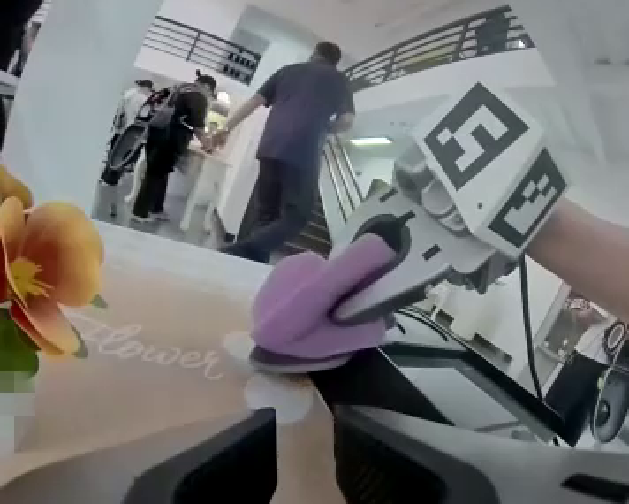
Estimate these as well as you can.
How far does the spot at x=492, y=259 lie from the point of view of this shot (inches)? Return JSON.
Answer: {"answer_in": 6.0}
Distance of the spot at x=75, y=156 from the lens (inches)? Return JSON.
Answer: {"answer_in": 23.6}
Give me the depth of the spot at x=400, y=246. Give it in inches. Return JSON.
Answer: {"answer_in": 8.0}
